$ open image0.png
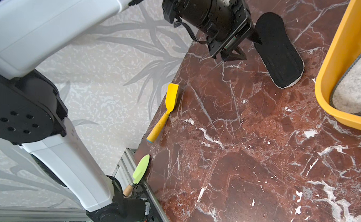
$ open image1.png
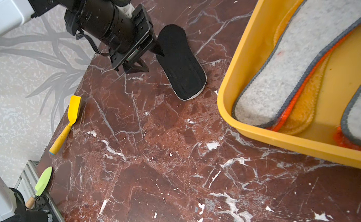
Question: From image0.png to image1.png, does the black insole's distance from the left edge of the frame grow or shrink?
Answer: shrink

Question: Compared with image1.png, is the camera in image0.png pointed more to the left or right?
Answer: left

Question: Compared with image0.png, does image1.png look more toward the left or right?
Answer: right

